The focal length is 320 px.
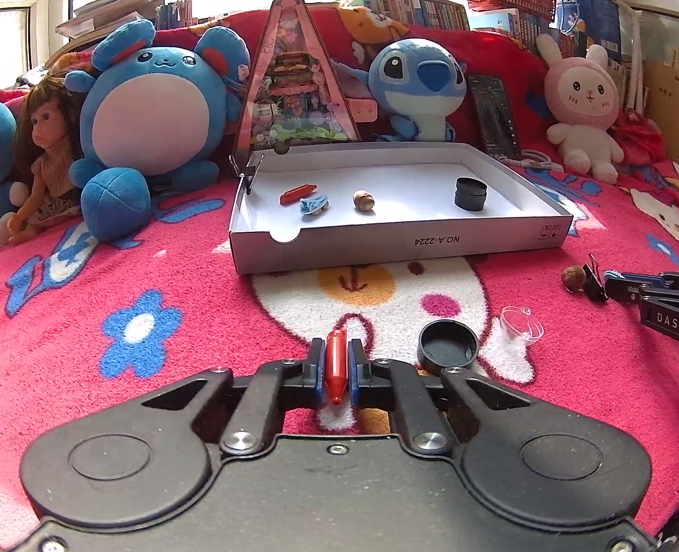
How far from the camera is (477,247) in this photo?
0.24 metres

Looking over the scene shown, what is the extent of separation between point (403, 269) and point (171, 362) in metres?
0.17

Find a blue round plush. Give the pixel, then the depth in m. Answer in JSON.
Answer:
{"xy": [153, 104], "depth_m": 0.282}

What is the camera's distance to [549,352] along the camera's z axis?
0.17 m

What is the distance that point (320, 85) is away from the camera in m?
0.36

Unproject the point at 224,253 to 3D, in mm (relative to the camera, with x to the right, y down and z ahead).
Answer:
(-93, -18, 249)

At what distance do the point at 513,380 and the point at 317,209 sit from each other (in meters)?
0.21

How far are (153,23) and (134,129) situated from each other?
0.801 ft

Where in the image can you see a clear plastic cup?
(521, 323)

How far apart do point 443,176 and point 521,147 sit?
0.852 feet

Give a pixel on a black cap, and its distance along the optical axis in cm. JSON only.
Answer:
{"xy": [447, 348], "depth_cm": 17.1}

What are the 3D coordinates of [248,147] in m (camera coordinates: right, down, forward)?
(-0.119, -0.167, 0.387)

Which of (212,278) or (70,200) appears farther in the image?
(70,200)

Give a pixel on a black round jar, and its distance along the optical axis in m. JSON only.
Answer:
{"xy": [469, 193], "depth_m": 0.304}

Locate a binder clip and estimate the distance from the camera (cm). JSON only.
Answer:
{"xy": [248, 169], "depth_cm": 31.1}

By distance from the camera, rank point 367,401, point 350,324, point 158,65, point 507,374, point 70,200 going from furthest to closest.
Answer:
point 70,200 > point 158,65 > point 350,324 > point 507,374 > point 367,401

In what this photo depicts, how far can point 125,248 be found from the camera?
0.26 meters

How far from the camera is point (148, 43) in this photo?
0.28 m

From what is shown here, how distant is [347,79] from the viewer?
414 millimetres

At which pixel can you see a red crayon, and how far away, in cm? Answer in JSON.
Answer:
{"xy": [335, 364], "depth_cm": 13.1}

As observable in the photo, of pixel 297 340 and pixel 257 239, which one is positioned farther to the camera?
pixel 257 239

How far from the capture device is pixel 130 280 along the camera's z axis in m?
0.22

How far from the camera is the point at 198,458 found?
51 millimetres
